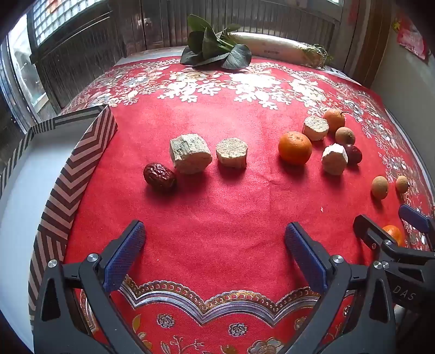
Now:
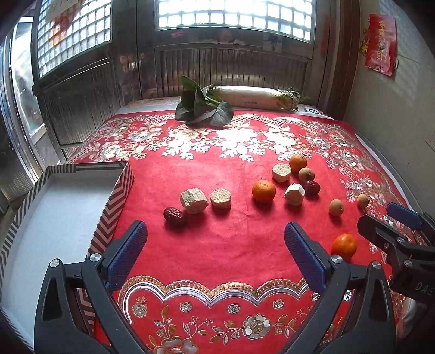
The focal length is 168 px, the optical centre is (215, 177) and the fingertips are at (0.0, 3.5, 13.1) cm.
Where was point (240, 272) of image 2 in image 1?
[254, 273]
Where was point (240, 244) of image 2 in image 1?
[257, 228]
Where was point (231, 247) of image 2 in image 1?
[243, 232]
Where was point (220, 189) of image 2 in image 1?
[232, 139]
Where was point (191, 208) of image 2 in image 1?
[184, 165]
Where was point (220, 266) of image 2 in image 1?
[223, 261]
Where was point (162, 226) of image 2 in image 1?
[141, 191]
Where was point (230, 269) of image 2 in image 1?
[238, 268]
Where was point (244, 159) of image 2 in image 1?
[265, 105]
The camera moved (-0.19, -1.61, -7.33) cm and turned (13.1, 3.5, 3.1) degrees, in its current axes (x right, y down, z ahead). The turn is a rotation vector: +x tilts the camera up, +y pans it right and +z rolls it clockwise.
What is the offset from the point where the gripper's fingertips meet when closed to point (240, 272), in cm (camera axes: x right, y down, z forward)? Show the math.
Same point in image 1: (254, 273)
Lens distortion: large, but it has little effect on this depth
With the camera's turn undone = (254, 273) rotated by (-13.1, -3.5, -3.1) degrees = (256, 328)
Shift in y = 328 - 272 = 56 px
Pixels from centre = 328 - 177 = 151 px
Depth = (focal length * move down - pixels from centre * move ahead) / shift = (168 * (-1.61) - 151 * (-7.33)) / 56 = (-270.48 - (-1106.83)) / 56 = 836.35 / 56 = 14.9 cm
Right of the camera ~ 2.6 cm
Down from the camera ~ 9.5 cm
From the fingertips = (right, down, depth) - fingertips = (2.6, 9.5, 14.9) - (0.0, 3.5, 13.1) = (2.6, 6.0, 1.8) cm
Would the fingertips close on that exact spot? no
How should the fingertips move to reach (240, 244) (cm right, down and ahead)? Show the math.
Same point in image 1: (257, 228)
Lens distortion: too large to triangulate
Depth by eye ~ 17.7 cm
Right of the camera ~ 2.8 cm
Down from the camera ~ 7.5 cm
From the fingertips = (right, down, depth) - fingertips = (2.8, 7.5, 17.7) - (0.0, 3.5, 13.1) = (2.8, 4.0, 4.6) cm
Would the fingertips close on that exact spot? no
